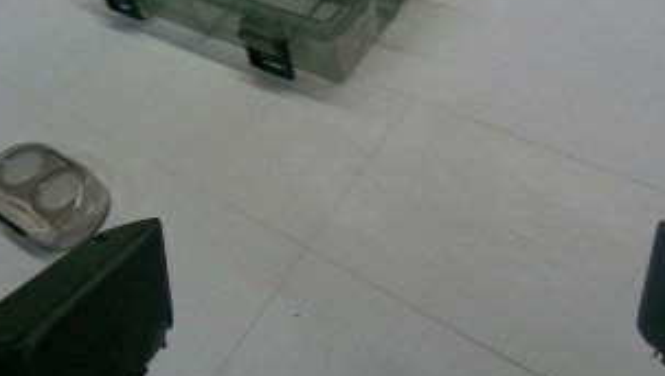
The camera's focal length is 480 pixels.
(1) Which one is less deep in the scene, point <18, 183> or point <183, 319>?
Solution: Point <183, 319>
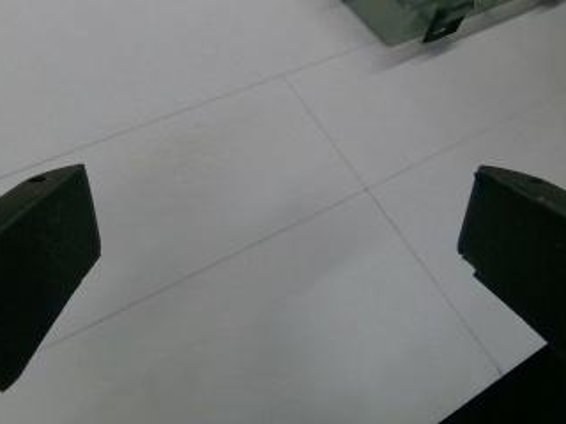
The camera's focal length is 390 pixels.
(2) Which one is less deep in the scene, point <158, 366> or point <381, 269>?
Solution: Point <158, 366>
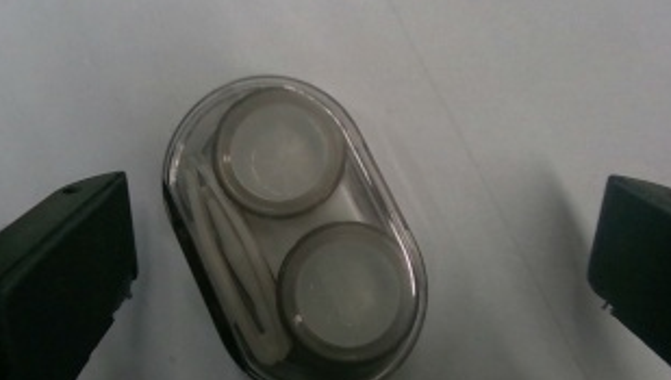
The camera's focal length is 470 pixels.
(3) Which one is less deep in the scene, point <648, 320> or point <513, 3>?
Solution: Point <648, 320>
